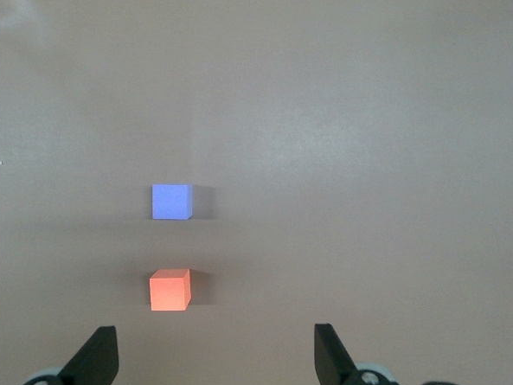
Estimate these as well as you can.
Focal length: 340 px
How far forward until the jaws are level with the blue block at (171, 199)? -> 0.425 m
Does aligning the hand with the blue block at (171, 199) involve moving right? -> no
